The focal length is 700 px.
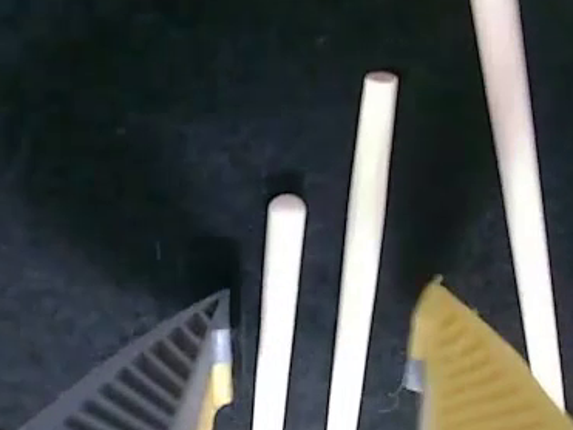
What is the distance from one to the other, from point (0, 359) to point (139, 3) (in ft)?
0.22

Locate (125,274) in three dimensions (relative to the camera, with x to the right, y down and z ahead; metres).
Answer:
(-0.026, 0.010, 0.115)

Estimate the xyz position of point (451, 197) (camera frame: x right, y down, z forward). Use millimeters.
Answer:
(27, -3, 117)

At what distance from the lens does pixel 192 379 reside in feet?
0.34

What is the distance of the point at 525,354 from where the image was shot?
0.470 feet

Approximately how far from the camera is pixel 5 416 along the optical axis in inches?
5.07

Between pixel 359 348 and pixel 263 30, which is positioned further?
pixel 359 348

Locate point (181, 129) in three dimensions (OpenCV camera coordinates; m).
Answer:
(-0.015, -0.012, 0.101)

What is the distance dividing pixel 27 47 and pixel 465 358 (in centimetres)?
7.7

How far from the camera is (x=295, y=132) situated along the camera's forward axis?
4.12 inches

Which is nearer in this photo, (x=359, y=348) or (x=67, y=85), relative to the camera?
(x=67, y=85)

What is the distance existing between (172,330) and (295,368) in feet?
0.11

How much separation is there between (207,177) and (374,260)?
0.110 feet

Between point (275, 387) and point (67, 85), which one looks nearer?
point (67, 85)

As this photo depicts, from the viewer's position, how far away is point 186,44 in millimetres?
94

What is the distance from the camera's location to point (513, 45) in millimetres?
102

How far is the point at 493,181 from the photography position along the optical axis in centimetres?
11.6

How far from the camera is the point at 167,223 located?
0.361ft

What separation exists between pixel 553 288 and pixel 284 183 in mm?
59

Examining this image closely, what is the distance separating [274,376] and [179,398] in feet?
0.12

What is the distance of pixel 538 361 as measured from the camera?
0.14 meters
